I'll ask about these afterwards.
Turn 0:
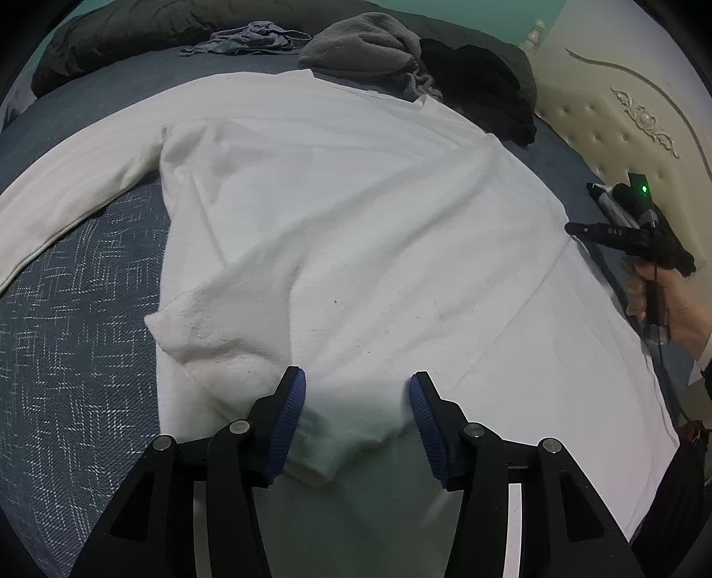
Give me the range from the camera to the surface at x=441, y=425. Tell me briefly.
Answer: 7.9cm or so.
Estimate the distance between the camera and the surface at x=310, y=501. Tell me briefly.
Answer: Maybe 8.7cm.
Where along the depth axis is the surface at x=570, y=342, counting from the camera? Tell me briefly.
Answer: About 17.8cm.
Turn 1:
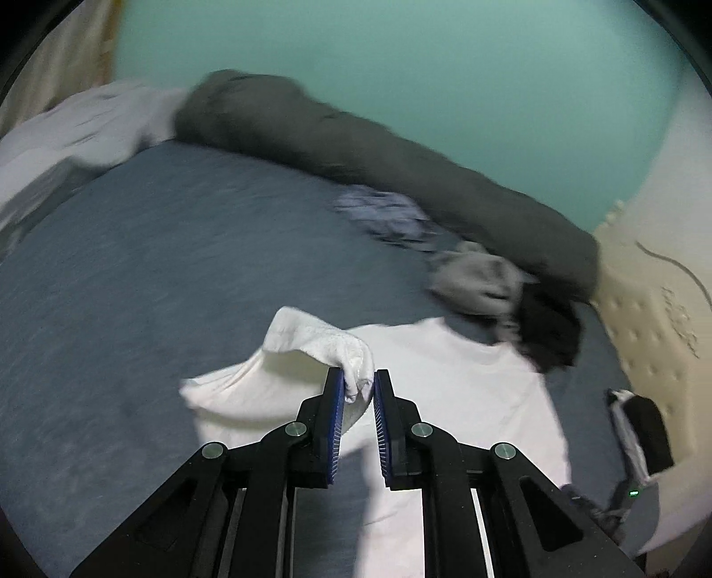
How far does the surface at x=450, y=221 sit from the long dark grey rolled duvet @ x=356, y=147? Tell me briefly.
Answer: Estimated: 37.6cm.
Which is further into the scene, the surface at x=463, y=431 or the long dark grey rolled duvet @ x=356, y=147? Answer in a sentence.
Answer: The long dark grey rolled duvet @ x=356, y=147 is farther.
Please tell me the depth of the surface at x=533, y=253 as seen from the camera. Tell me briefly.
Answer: 86.1cm or so.
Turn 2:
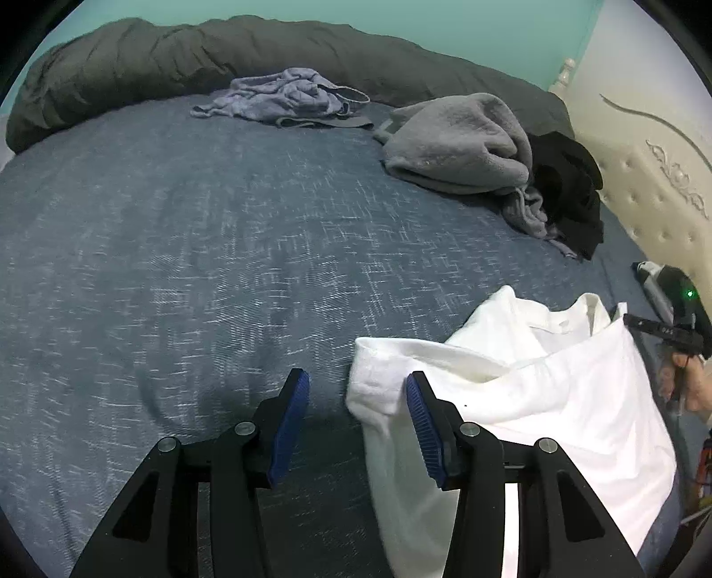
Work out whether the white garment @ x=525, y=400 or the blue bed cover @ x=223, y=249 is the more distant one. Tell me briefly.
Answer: Farther: the blue bed cover
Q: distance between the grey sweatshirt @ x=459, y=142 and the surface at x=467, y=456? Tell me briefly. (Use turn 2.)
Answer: Just about 28.2cm.
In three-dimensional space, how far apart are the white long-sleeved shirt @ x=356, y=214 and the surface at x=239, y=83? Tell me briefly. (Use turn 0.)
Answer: About 23.1cm apart.
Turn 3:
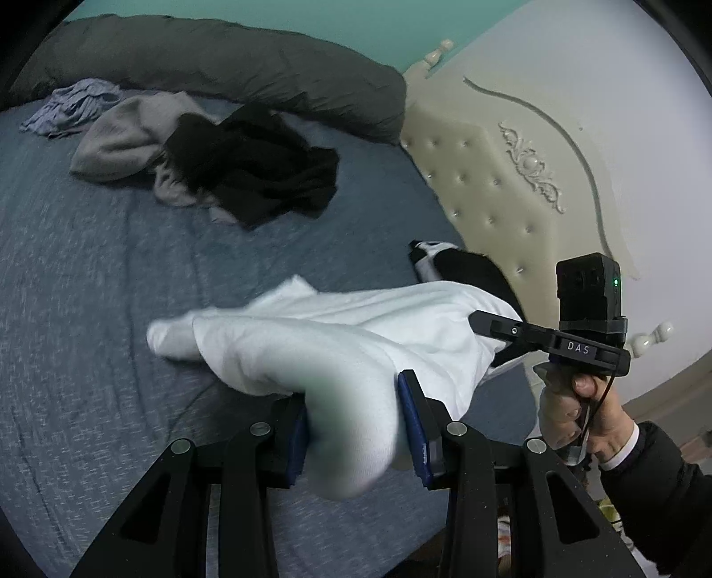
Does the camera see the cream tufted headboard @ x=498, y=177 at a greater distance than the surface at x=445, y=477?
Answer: yes
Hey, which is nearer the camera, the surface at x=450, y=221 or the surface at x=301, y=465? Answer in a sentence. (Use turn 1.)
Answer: The surface at x=301, y=465 is nearer the lens.
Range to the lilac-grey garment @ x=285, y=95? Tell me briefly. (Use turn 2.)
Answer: 29.2cm, roughly.
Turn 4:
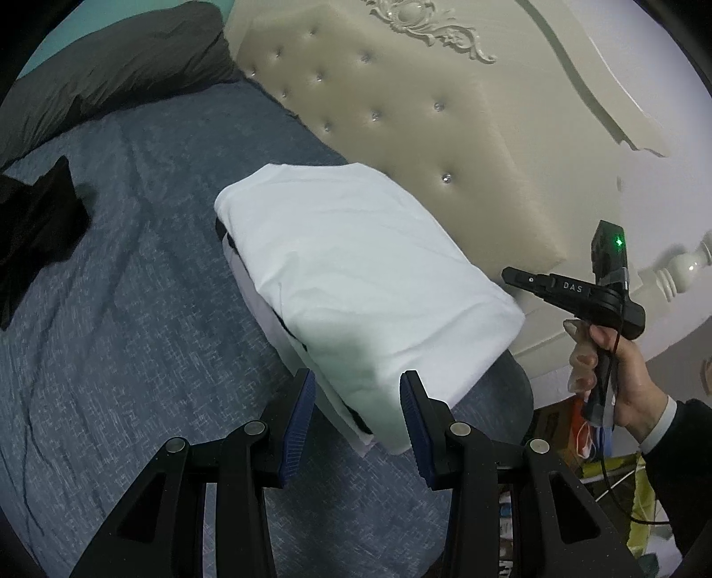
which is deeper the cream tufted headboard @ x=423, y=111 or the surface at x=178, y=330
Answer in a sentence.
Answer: That would be the cream tufted headboard @ x=423, y=111.
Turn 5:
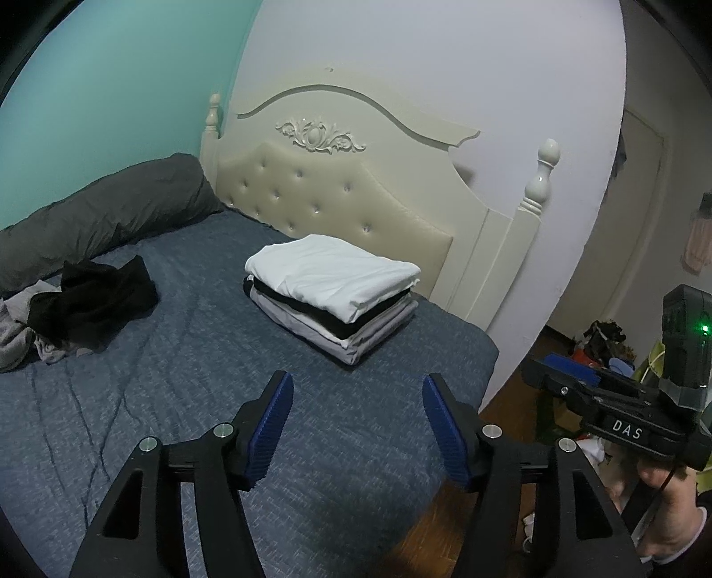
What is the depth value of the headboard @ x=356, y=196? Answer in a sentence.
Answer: It's 80.2cm away.
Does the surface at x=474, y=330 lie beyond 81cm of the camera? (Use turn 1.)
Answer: no
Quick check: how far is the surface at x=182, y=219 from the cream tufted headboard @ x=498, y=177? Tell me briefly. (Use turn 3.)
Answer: Close to 93.7cm.
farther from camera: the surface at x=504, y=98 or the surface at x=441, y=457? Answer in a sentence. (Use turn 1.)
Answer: My answer is the surface at x=504, y=98.
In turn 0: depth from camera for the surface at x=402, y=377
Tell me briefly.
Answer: Maybe 12.3cm.
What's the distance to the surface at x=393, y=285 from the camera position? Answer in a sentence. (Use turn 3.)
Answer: That's 62.1cm.
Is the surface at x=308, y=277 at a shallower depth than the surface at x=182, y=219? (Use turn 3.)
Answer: no
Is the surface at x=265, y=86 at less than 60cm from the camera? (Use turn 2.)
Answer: yes
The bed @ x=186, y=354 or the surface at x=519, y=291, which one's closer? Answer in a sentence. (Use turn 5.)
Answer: The bed @ x=186, y=354 sits closer.
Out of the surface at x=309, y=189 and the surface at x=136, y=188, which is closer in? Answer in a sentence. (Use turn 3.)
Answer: The surface at x=136, y=188 is nearer the lens.
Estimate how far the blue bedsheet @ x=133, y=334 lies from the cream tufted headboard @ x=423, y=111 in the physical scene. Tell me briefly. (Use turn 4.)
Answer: Around 58.0cm, point to point.
